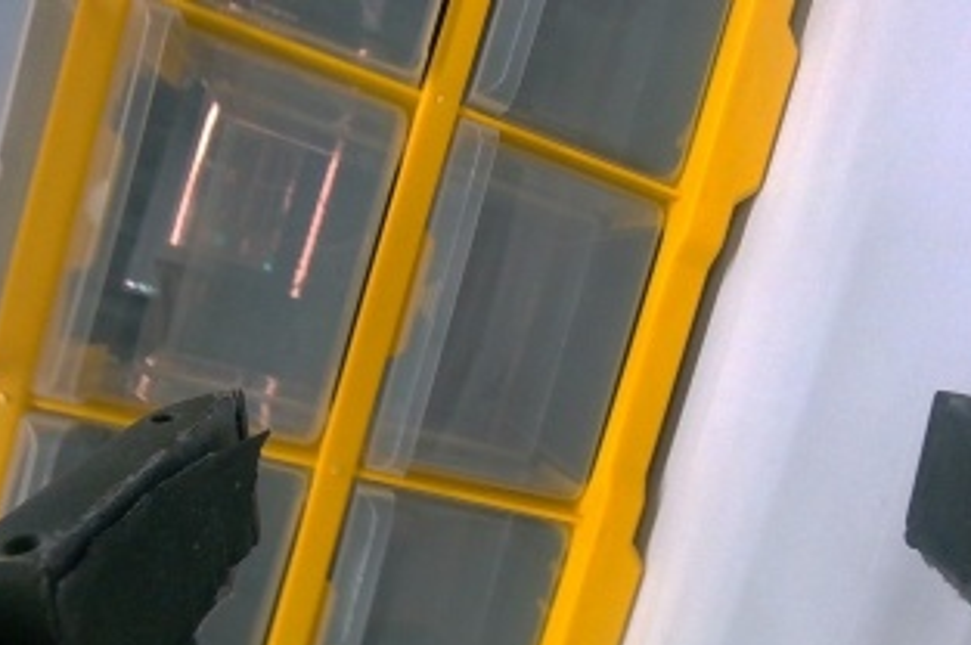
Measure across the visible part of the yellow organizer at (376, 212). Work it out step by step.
Physical size ≈ 20.7 cm
Edges: (22, 226), (663, 421)
Apparent size = √((663 - 22)² + (421 - 226)²) = 670 px
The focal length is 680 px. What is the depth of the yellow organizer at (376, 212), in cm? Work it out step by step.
Distance = focal length × physical size / apparent size = 680 × 20.7 / 670 = 21.0 cm
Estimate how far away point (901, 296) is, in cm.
16.8
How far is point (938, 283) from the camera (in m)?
0.16
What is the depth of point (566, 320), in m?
0.24
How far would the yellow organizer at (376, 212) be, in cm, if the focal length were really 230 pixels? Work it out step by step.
Distance = focal length × physical size / apparent size = 230 × 20.7 / 670 = 7.1 cm
